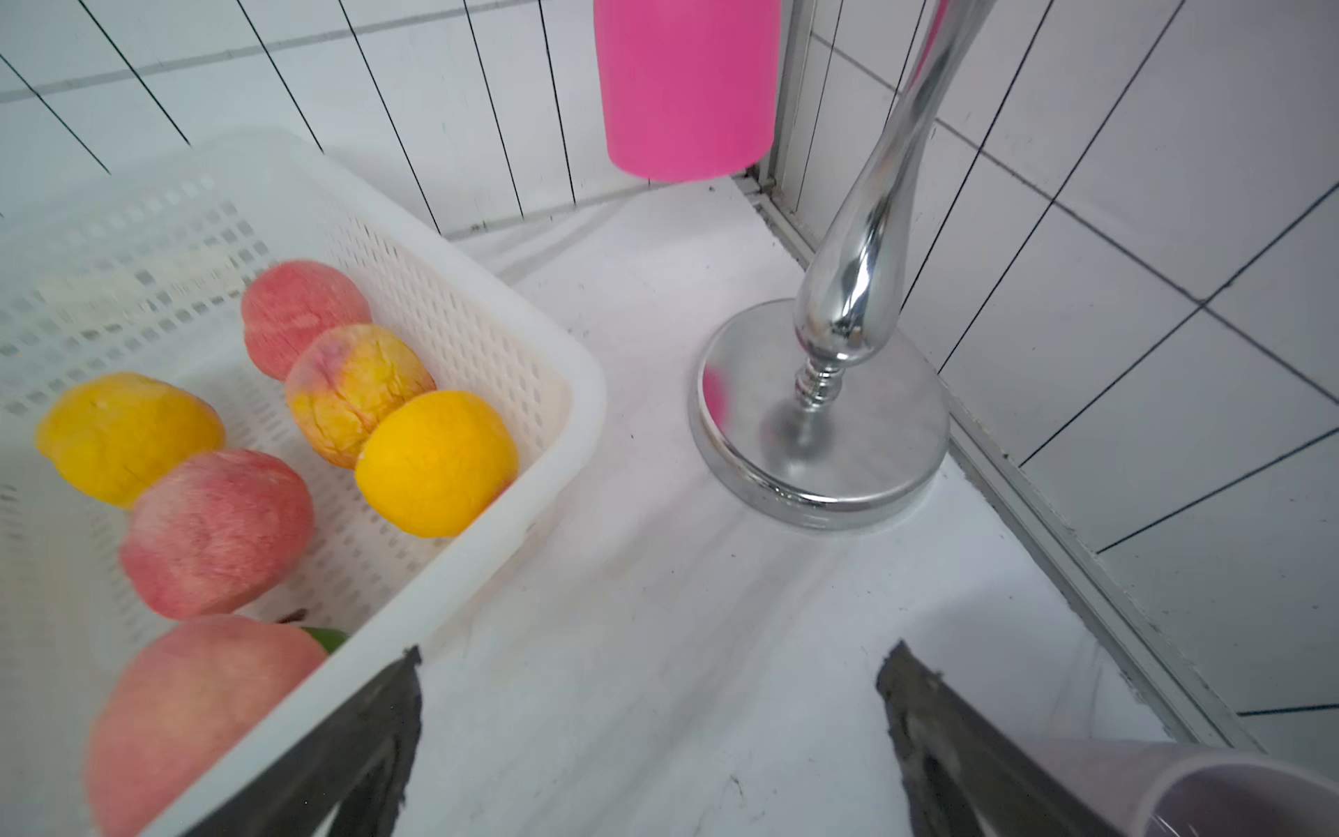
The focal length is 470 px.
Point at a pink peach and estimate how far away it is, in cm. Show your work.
Location: (218, 533)
Endpoints: (175, 469), (260, 596)
Span in pixels = √((260 − 175)² + (596 − 469)²) = 153 px
Real span ≈ 6.6 cm
Distance from the camera = focal length × real span ÷ span in pixels = 470 × 6.6 ÷ 153 = 20.3 cm
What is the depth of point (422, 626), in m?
0.143
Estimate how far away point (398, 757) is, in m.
0.088
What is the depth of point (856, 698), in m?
0.204
